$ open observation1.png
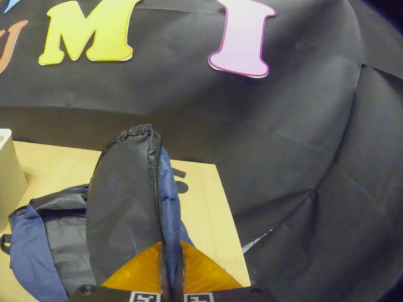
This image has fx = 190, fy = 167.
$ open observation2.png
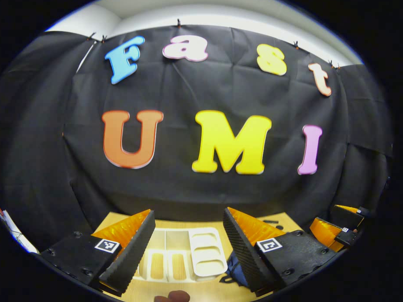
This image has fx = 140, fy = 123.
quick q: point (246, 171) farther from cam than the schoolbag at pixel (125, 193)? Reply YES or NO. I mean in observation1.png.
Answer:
YES
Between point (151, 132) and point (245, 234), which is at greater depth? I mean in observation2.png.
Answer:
Point (151, 132), it's more distant.
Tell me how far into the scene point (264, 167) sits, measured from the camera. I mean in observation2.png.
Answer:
Roughly 596 millimetres.
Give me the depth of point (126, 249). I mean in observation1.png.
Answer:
Estimated at 133 millimetres.
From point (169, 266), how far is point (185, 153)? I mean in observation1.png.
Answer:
They're about 602 millimetres apart.
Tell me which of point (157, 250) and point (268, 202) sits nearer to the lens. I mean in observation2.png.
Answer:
Point (157, 250), it seems.
